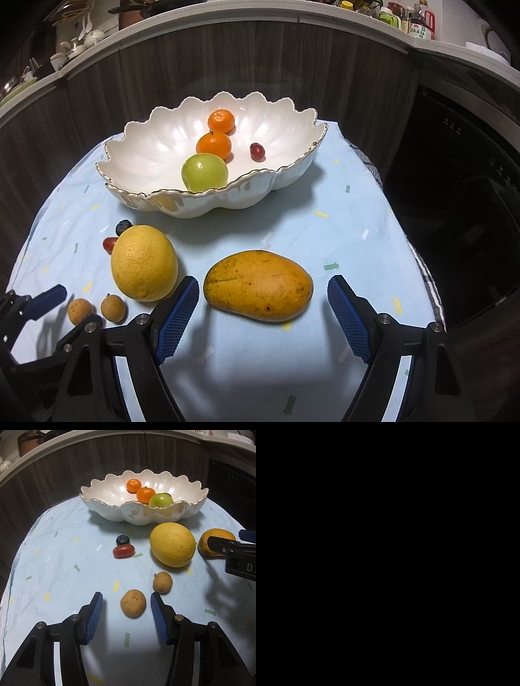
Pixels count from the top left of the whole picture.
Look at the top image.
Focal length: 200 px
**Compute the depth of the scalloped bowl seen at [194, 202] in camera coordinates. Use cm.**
14.0 centimetres.

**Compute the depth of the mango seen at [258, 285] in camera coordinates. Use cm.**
11.7 centimetres.

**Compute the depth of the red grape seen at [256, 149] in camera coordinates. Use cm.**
25.0 centimetres.

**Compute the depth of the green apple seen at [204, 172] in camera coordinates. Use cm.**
17.6 centimetres.

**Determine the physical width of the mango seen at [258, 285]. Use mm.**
46 millimetres.

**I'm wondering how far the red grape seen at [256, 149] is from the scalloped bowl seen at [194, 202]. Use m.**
0.142 metres.

